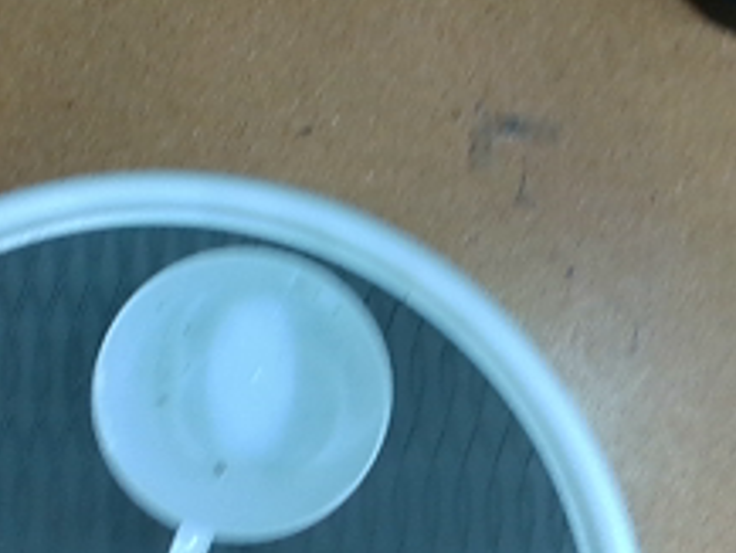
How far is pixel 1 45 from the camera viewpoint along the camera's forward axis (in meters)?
0.517

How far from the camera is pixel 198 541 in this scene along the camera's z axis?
260 mm

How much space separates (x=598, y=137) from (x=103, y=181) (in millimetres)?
290

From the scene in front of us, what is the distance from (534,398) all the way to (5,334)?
170 mm

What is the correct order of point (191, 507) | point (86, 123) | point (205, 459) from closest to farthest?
point (191, 507) → point (205, 459) → point (86, 123)

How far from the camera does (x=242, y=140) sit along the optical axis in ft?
1.704

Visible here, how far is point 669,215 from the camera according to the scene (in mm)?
529

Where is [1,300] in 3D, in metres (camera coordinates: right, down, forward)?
(-0.117, 0.008, 0.330)

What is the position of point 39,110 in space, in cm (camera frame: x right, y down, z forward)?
(-16.4, -8.3, 51.4)

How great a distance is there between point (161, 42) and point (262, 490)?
0.978ft

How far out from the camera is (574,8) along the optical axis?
1.762ft

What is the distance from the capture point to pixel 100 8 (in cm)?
52.2

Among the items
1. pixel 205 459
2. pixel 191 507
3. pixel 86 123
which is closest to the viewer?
pixel 191 507

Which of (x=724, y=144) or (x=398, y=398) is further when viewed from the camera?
(x=724, y=144)

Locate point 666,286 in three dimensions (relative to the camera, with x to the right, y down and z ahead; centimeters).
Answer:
(14.9, 0.5, 52.5)

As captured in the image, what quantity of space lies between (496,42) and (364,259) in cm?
24.1

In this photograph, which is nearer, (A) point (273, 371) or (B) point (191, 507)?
(B) point (191, 507)

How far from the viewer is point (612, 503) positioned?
327 millimetres

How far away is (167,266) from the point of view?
33.4 cm

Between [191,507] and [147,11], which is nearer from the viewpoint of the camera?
[191,507]

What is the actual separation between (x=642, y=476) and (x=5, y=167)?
13.71 inches

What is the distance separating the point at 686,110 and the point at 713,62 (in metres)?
0.029

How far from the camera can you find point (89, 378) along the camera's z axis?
13.05 inches
